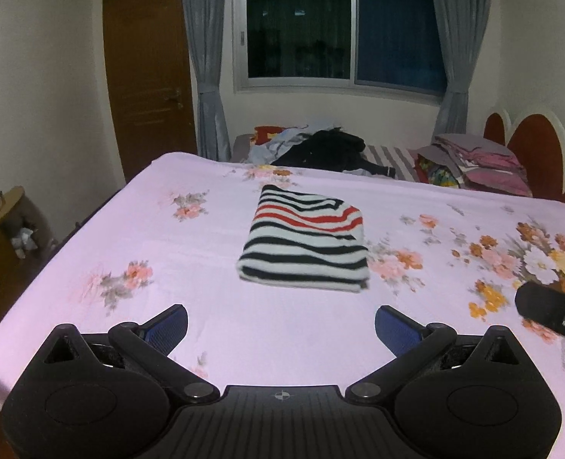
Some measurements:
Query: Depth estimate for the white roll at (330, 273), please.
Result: The camera can't see the white roll from here.
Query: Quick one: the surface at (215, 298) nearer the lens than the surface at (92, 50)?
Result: yes
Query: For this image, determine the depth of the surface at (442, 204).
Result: 733 mm
